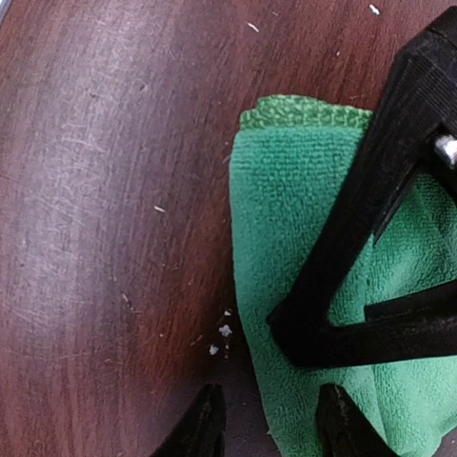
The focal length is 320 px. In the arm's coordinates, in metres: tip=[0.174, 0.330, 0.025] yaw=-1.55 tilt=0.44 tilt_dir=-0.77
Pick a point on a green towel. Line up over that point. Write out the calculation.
Green towel: pixel (282, 219)
Going straight down, the gripper lands at: (272, 399)
Offset right in the image ≈ -0.001 m
Offset up in the image ≈ 0.057 m
Image right, in the arm's axes = (cos(yaw), sin(yaw)) = (cos(-1.55), sin(-1.55)) = (0.021, -1.000)
Image up, in the arm's axes = (-sin(yaw), cos(yaw)) = (1.000, 0.021)
Move = offset right · image right + offset up · image up = -0.001 · (0.021, -1.000) + 0.057 · (1.000, 0.021) = (0.057, 0.002) m
New position = tip + move = (0.174, 0.330) + (0.057, 0.002) = (0.231, 0.332) m
Length of the move = √(0.057² + 0.002²) = 0.057 m
Already lined up (within 0.02 m)? 0.057 ≥ 0.02, so no
